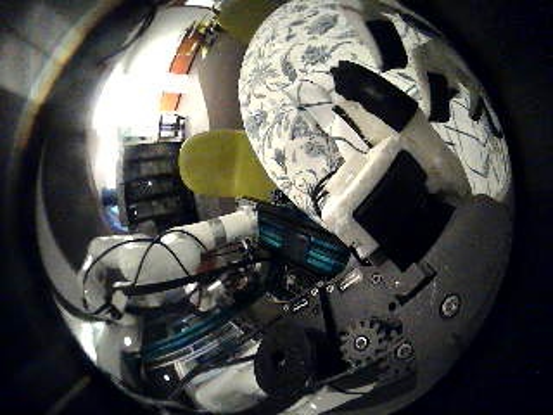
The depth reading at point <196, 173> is 759mm.
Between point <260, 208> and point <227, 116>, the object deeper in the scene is point <227, 116>.
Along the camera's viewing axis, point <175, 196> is 2924mm out.
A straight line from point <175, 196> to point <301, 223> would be 3719mm long.
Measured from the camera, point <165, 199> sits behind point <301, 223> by 2347mm.
